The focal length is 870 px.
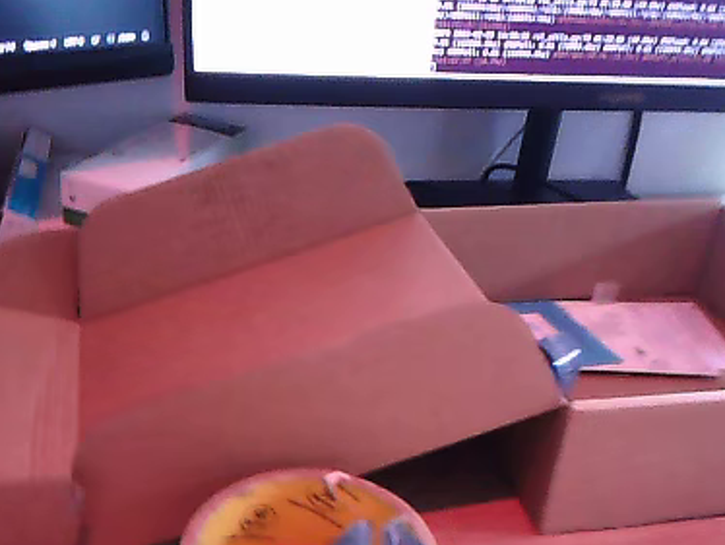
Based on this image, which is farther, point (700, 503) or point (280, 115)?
point (280, 115)

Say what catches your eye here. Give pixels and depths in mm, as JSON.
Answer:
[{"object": "blue card", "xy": [572, 330], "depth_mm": 525}, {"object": "yellow tape roll", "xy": [285, 534], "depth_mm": 320}]

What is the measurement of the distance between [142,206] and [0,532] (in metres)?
0.195

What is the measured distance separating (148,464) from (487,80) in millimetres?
344

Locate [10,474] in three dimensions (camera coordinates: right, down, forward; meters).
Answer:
(-0.127, 0.073, 0.311)

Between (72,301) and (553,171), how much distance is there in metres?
0.427

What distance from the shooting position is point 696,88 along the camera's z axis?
586 millimetres

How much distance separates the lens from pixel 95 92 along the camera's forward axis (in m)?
0.603

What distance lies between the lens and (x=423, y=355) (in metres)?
0.314

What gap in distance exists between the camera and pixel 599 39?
55.6cm

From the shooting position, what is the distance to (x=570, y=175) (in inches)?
29.55

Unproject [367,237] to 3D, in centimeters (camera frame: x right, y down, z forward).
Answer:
(0.3, -1.9, 49.0)

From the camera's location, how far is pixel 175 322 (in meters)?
0.452

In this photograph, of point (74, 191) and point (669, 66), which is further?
point (669, 66)

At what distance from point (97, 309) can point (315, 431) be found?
8.27 inches

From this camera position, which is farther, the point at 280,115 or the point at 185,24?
the point at 280,115

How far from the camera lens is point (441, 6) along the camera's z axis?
0.526 m

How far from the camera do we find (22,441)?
337 mm
